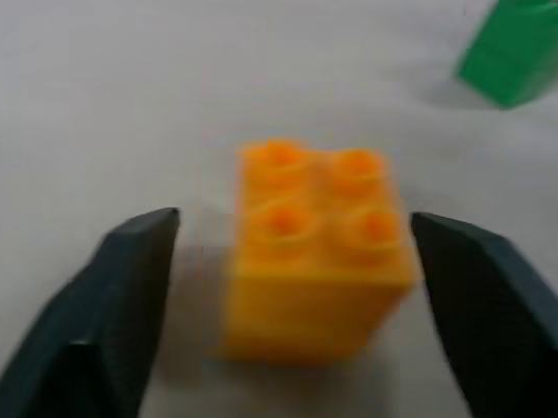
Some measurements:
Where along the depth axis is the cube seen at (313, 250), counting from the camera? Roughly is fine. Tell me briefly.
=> Approximately 3 inches.
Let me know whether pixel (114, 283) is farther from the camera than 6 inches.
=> no
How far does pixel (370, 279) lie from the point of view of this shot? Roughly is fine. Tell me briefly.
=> 3 inches, roughly.
